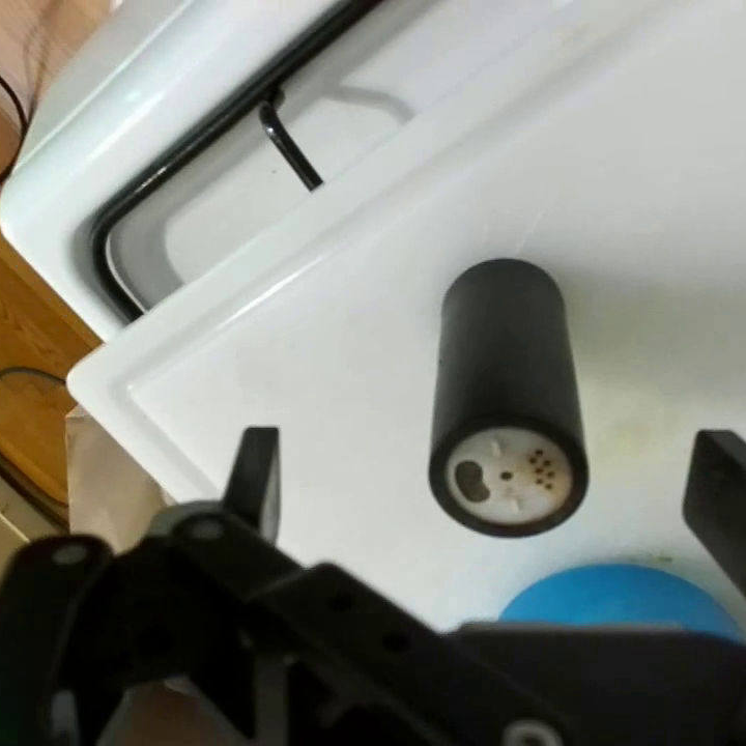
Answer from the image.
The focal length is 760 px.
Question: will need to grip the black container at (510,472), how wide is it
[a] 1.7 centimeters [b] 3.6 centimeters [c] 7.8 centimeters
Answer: b

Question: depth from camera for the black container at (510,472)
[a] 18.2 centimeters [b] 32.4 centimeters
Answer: a

